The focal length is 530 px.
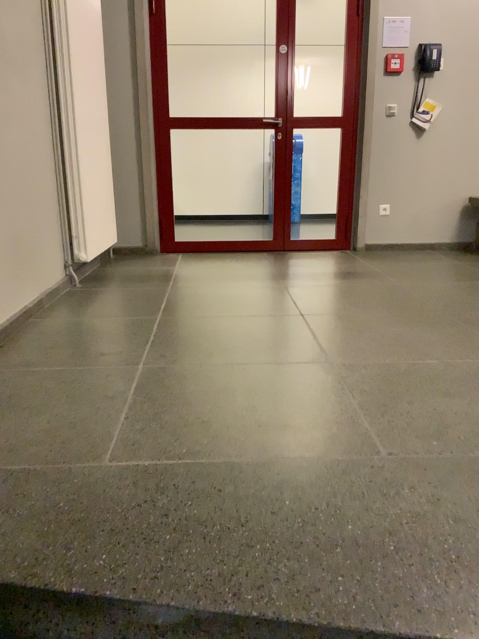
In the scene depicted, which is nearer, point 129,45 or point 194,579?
point 194,579

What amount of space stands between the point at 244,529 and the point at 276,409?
578mm

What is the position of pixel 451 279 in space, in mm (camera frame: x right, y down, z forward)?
(1385, -214, 3459)

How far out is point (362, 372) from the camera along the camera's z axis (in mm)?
1940

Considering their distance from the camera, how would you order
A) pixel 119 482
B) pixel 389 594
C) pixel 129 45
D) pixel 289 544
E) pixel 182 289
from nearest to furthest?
pixel 389 594 → pixel 289 544 → pixel 119 482 → pixel 182 289 → pixel 129 45

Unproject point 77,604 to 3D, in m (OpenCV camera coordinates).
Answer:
(-0.30, 0.54, 1.00)

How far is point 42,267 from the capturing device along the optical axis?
2.85 metres

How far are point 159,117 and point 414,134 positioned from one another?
209 cm

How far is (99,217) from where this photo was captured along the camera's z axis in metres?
3.72

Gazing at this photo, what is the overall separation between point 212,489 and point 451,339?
1445mm

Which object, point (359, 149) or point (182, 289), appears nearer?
point (182, 289)

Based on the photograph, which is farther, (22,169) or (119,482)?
(22,169)

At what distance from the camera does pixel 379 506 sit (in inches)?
46.4

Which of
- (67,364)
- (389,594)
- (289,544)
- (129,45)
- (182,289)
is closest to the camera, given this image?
(389,594)

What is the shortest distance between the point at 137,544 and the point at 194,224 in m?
3.92

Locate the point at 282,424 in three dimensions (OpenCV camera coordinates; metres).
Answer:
(0.13, 0.33, 1.56)

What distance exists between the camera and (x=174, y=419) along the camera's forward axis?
1.59 meters

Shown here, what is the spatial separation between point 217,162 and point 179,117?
488 millimetres

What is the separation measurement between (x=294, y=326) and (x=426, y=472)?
4.06 ft

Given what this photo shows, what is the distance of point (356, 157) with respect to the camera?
14.4 feet

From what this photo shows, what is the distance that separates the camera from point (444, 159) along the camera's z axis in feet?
14.6

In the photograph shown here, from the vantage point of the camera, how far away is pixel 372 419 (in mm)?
1585

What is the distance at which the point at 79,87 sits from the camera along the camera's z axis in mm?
3328
